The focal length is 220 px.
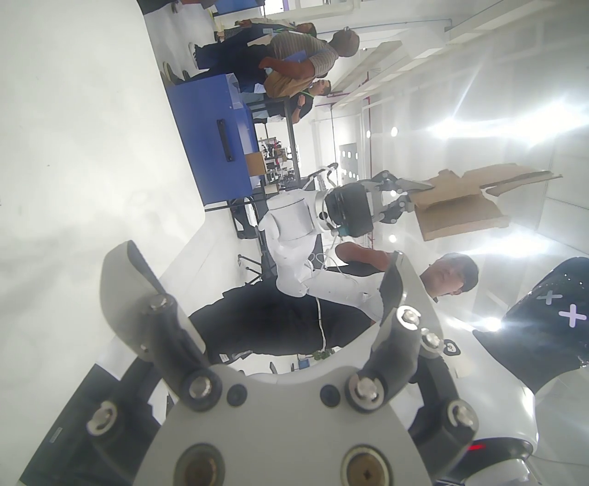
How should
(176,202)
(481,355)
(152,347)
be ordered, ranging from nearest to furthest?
(152,347)
(481,355)
(176,202)

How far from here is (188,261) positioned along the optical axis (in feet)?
6.26

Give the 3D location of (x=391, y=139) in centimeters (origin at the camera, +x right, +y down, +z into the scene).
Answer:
(288.3, -281.9, 589.7)

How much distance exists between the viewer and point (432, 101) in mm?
4662

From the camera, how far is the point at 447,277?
44.83 inches

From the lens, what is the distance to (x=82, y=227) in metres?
0.28

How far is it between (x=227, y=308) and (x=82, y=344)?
2.921 feet

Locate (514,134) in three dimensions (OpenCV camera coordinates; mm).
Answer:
(3849, -1829, 3386)

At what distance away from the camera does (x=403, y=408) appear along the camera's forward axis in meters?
0.34

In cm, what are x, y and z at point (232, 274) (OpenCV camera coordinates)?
(-73.9, 42.9, 301.9)

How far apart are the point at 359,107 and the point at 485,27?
143.36 inches

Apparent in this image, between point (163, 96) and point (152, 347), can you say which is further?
point (163, 96)

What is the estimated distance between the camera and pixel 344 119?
6.68 m

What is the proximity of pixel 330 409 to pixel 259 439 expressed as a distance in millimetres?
18

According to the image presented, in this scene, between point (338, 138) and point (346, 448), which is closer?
point (346, 448)

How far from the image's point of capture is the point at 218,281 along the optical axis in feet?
8.16

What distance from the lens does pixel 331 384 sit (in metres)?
0.06

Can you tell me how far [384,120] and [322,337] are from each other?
685.6 cm

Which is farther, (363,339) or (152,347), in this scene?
(363,339)

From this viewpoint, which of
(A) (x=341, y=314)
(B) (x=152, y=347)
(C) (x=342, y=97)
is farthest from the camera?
(C) (x=342, y=97)

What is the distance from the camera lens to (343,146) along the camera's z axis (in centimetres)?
683.5

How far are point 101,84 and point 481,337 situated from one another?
81.3 centimetres

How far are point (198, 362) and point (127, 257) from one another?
53 millimetres
